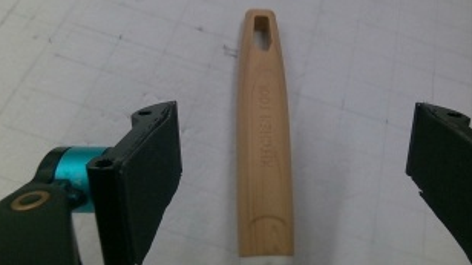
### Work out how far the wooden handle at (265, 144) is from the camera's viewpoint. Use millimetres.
137 mm

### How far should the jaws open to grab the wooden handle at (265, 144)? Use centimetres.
2.2 cm

